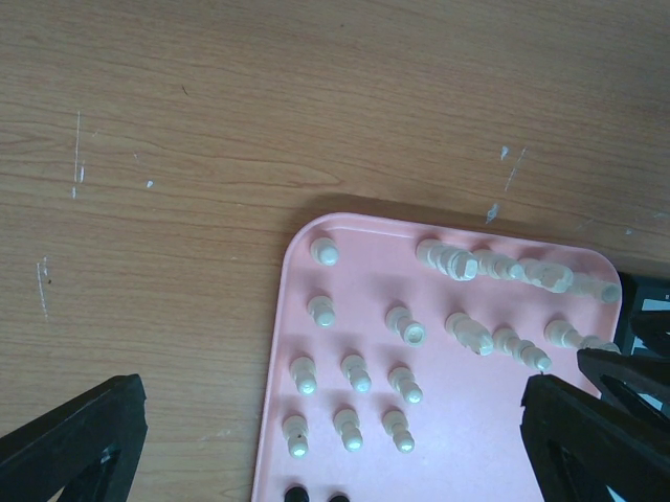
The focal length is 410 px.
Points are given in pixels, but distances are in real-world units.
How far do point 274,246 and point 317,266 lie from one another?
0.092ft

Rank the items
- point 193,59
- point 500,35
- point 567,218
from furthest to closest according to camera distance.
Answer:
point 567,218 > point 500,35 > point 193,59

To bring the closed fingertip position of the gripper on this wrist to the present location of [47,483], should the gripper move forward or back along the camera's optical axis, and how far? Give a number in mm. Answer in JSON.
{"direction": "back", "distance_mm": 31}

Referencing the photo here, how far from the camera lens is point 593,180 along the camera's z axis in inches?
10.46

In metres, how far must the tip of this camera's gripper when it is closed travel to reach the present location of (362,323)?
0.16

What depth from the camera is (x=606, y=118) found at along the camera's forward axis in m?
0.26

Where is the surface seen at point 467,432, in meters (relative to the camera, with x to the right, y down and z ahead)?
(0.092, 0.120, 0.273)

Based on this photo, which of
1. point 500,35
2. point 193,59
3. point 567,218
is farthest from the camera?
point 567,218

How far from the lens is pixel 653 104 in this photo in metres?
0.27

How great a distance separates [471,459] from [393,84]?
0.25 meters

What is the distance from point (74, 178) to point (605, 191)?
0.33 metres

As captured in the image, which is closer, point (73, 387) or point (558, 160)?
point (73, 387)

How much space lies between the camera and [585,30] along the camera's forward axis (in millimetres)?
252

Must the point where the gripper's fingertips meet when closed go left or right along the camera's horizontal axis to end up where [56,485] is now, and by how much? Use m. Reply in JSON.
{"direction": "left", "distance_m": 0.046}

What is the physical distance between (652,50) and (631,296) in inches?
6.23

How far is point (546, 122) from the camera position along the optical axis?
25.6 cm

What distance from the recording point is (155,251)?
233 mm

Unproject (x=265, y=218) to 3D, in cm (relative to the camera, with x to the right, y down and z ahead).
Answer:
(-3.8, -2.1, 24.0)

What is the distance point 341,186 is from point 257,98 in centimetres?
6.9

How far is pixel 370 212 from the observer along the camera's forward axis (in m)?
0.25

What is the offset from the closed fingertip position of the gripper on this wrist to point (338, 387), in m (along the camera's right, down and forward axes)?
(0.004, 0.050, 0.161)

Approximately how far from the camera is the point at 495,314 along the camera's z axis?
0.870ft

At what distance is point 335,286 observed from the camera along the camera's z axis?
24.8 centimetres

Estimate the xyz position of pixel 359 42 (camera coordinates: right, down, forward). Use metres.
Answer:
(0.016, -0.122, 0.234)

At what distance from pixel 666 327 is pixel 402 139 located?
180mm

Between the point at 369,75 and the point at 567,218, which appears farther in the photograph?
the point at 567,218

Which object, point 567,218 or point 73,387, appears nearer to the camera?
point 73,387
